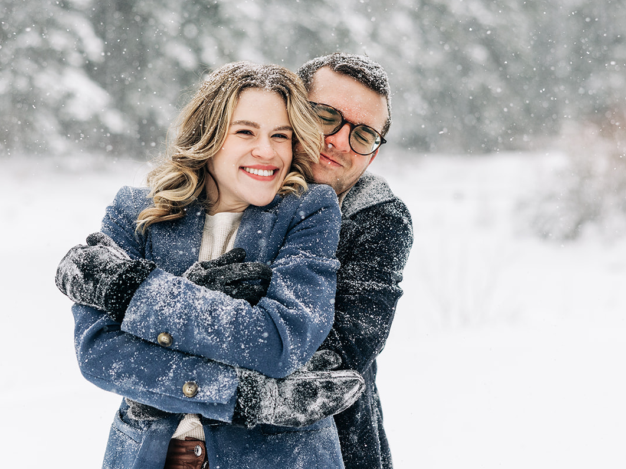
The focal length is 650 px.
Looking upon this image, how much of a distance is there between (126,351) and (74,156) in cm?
1500

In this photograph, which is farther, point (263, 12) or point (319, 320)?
point (263, 12)

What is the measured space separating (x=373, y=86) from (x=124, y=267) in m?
0.85

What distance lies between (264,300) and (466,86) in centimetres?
2298

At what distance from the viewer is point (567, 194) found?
12.9m

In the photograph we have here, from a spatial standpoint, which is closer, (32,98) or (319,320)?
(319,320)

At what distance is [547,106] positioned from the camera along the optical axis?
2517 cm

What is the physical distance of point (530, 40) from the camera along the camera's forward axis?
25.2 m

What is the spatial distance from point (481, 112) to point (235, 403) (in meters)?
23.6

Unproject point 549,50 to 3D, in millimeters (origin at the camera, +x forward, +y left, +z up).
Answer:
(26023, -9281, 7221)

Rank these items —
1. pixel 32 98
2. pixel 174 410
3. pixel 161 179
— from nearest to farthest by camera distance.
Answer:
1. pixel 174 410
2. pixel 161 179
3. pixel 32 98

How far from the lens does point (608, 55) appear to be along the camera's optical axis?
25.2 meters

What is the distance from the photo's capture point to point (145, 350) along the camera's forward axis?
51.1 inches

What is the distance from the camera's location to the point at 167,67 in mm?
15900

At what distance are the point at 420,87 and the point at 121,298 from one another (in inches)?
834

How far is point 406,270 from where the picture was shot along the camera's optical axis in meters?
11.1

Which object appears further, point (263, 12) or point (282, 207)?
point (263, 12)

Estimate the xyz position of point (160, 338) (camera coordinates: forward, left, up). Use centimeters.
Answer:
(128, 30, -21)

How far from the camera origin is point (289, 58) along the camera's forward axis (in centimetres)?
1741

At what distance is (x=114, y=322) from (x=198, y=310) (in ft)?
0.65

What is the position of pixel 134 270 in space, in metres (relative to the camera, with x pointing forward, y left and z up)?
(1.31, 0.36, -0.07)

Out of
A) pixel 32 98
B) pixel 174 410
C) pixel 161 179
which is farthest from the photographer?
pixel 32 98

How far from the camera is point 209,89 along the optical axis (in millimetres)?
1533
